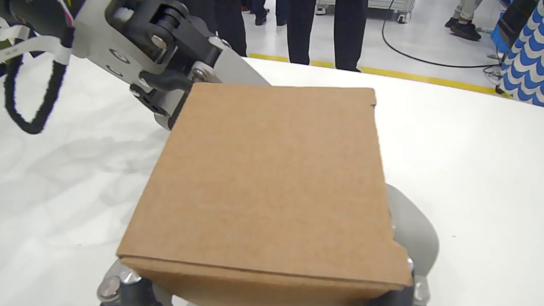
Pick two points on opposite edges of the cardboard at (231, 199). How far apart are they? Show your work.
Physical span ≈ 8.0 cm
Edges: (141, 197), (388, 205)
Apparent span = √((388 - 141)² + (205 - 197)²) = 247 px
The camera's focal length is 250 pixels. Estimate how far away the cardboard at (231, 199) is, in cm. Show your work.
Depth = focal length × physical span / apparent span = 250 × 8.0 / 247 = 8.1 cm
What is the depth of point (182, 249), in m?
0.070
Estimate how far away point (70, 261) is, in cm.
17.1
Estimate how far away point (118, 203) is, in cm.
20.4
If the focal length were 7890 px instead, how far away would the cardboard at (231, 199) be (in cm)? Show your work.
Depth = focal length × physical span / apparent span = 7890 × 8.0 / 247 = 255.5 cm
